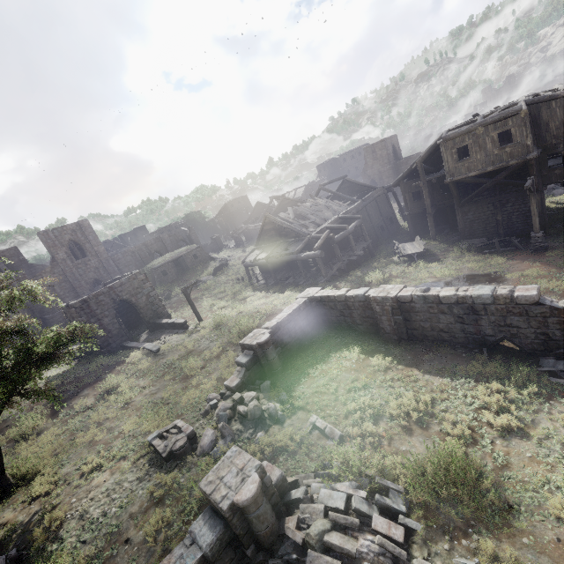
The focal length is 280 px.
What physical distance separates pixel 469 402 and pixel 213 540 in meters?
8.38

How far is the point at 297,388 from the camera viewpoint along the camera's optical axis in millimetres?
12484

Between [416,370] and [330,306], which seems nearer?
[416,370]

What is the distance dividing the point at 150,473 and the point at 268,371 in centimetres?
608

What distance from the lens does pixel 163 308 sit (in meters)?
26.0

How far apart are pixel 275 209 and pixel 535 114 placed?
3021cm

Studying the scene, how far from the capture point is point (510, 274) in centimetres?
1633

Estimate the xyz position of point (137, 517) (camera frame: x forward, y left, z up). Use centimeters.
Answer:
(873, 449, -729)

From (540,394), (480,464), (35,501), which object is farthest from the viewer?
(35,501)

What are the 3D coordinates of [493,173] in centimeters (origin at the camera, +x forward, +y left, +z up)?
(2103, -1574, 812)

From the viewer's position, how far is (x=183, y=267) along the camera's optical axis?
42.2 metres

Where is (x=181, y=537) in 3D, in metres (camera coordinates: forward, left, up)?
(7.86, 2.79, -7.11)

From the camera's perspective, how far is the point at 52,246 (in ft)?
120

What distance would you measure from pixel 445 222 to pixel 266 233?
19.8 m

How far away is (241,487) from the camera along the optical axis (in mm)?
6734

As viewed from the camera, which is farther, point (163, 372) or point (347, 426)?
point (163, 372)

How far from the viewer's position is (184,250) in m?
42.3

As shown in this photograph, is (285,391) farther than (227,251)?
No

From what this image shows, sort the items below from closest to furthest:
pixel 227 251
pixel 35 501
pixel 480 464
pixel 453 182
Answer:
pixel 480 464 < pixel 35 501 < pixel 453 182 < pixel 227 251

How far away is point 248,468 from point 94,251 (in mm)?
43212

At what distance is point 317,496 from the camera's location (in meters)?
7.43

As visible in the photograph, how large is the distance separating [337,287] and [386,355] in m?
9.46

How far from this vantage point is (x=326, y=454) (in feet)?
29.5
